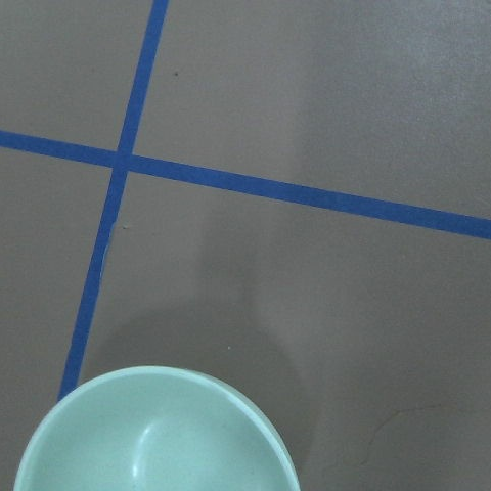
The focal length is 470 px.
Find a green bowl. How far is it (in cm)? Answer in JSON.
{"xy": [141, 429], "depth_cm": 25.5}
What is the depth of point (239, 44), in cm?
27.2
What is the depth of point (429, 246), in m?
0.25
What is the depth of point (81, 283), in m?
0.28
